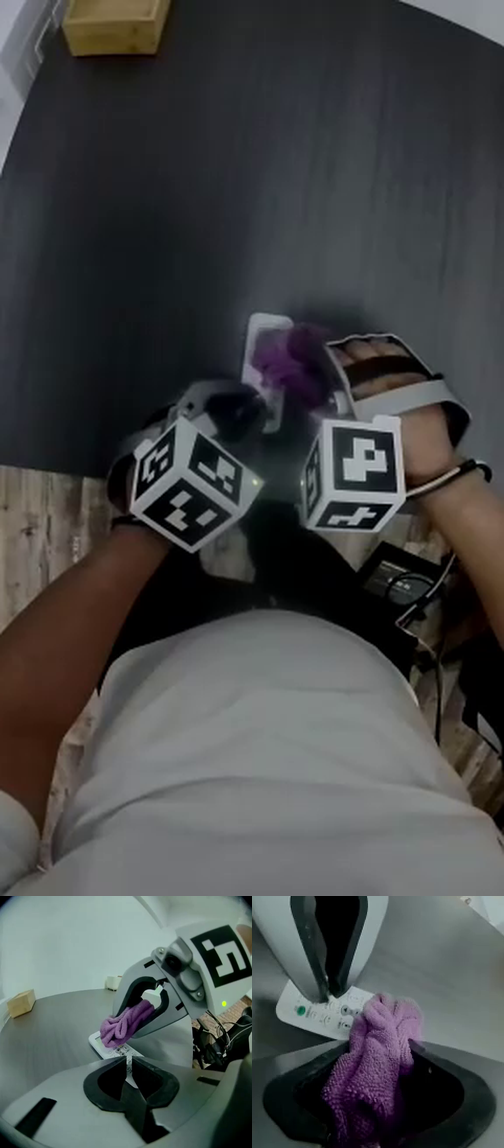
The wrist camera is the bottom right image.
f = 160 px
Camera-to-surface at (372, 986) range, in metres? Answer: 0.171 metres.
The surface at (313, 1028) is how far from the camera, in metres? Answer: 0.141 metres.
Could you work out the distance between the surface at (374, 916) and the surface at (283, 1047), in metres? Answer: 0.134 metres.
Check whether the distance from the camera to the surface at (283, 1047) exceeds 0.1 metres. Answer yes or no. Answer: Yes.
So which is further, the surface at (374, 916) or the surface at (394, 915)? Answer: The surface at (394, 915).
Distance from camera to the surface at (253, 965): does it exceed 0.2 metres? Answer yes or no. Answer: No.
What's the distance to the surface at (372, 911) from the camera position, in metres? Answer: 0.091 metres.
